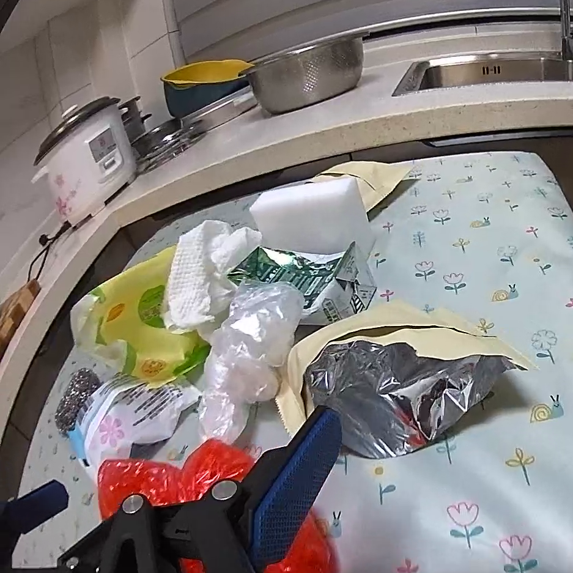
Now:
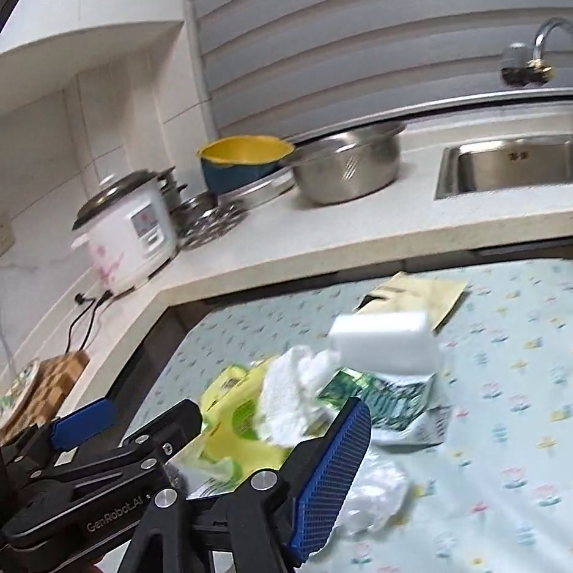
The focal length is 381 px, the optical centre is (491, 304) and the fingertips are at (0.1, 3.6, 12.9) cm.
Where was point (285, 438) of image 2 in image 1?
[185, 317]
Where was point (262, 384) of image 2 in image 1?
[171, 265]
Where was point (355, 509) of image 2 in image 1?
[241, 379]
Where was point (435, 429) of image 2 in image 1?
[351, 306]
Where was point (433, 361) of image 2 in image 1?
[362, 237]
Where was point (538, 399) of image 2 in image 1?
[478, 277]
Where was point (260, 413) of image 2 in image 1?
[167, 297]
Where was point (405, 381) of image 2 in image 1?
[327, 259]
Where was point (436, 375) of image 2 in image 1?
[356, 244]
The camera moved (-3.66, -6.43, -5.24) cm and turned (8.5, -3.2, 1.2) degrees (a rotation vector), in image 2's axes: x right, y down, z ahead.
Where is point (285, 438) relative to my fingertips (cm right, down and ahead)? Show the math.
In image 1: (185, 317)
Lens distortion: too large to triangulate
Depth ≈ 26.6 cm
Right of the camera ≈ -16.9 cm
Down from the camera ≈ 11.0 cm
From the fingertips = (right, down, depth) - fingertips = (-16.9, 11.0, 26.6) - (0.1, 3.6, 12.9) = (-17.0, 7.4, 13.7) cm
Between the fingers? no
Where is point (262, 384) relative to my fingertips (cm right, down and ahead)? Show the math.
In image 1: (171, 265)
Lens distortion: too large to triangulate
Depth ≈ 28.9 cm
Right of the camera ≈ -20.5 cm
Down from the camera ≈ 7.1 cm
From the fingertips = (right, down, depth) - fingertips = (-20.5, 7.1, 28.9) - (0.1, 3.6, 12.9) = (-20.6, 3.5, 16.0) cm
Between the fingers? no
